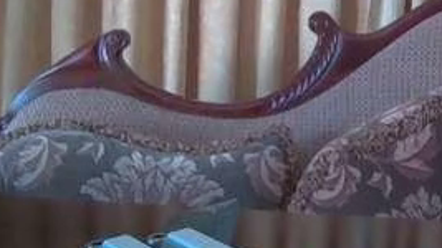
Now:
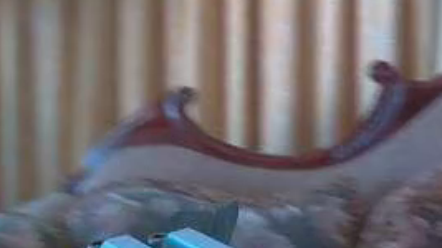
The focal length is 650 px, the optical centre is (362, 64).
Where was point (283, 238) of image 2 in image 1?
[216, 185]
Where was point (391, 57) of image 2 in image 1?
[332, 9]
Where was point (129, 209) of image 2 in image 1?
[56, 151]
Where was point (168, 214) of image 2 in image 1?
[95, 157]
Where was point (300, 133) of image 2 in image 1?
[237, 81]
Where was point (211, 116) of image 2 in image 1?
[145, 61]
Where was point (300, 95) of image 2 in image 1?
[239, 45]
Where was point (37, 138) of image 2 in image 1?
out of view
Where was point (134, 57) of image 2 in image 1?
out of view
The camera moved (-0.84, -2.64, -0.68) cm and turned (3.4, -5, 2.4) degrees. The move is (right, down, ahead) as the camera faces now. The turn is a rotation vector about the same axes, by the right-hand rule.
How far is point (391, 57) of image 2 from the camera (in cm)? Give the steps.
In image 1: (332, 9)
Lens distortion: small
With the camera's turn undone = (332, 9) rotated by (-3.4, 5, -2.4) degrees = (387, 48)
Disparity in y = 48 − 57 = -9 px, too small to triangulate
Depth ≈ 225.1 cm
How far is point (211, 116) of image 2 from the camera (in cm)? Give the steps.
In image 1: (145, 61)
Lens distortion: small
With the camera's turn undone = (145, 61) rotated by (-3.4, 5, -2.4) degrees = (207, 107)
Disparity in y = 107 − 116 = -9 px, too small to triangulate
Depth ≈ 233.7 cm
